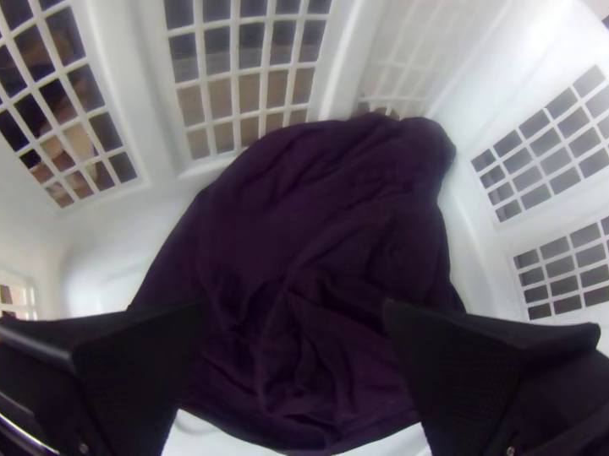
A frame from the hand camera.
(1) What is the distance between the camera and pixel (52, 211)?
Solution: About 180 mm.
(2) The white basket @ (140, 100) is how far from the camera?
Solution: Depth: 150 mm.
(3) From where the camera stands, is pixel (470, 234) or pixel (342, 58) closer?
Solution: Pixel (342, 58) is in front.
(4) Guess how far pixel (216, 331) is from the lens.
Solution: Close to 193 mm.
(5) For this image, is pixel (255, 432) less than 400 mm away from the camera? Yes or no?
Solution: Yes.
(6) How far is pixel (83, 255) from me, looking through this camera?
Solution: About 211 mm.
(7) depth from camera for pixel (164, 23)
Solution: 114 mm.
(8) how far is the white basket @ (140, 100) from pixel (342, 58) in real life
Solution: About 140 mm apart.
